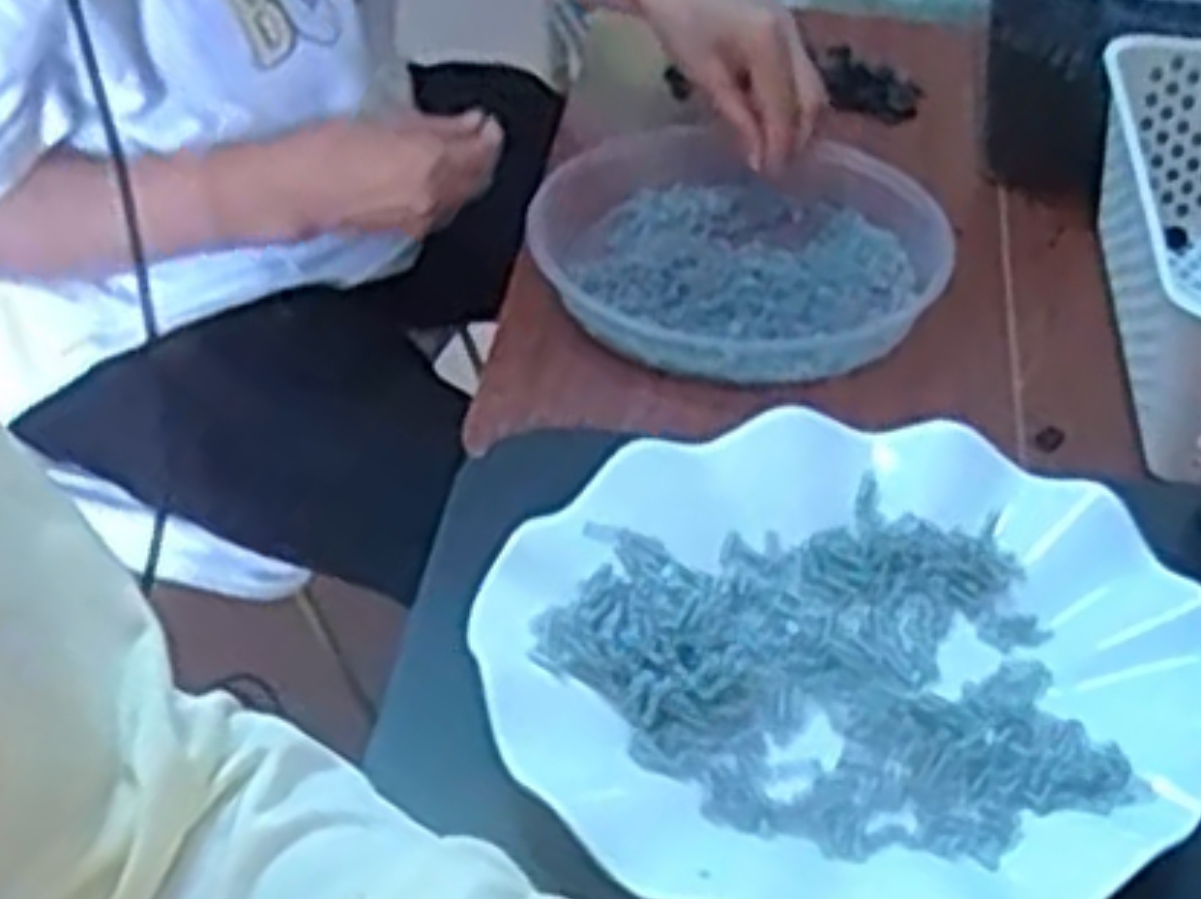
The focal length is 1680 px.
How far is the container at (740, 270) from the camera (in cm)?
97.6
